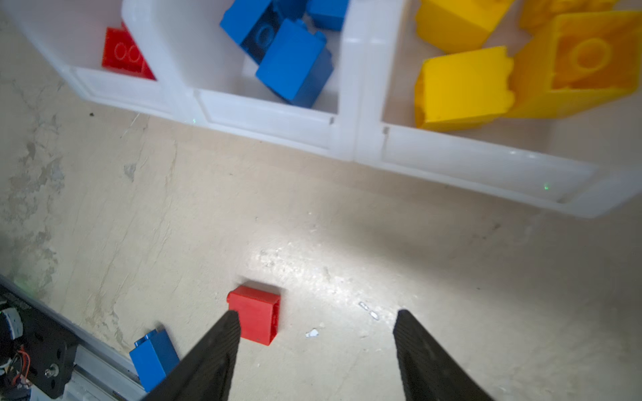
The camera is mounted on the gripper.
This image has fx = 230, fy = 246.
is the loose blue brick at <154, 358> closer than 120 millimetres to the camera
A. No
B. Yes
A. No
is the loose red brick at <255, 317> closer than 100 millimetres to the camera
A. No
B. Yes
A. No
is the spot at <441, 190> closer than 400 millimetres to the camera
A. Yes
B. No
A. Yes
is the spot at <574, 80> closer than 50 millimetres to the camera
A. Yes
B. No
B. No
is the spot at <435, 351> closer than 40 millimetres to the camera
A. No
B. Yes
A. No
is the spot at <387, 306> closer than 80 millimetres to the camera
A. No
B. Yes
A. No
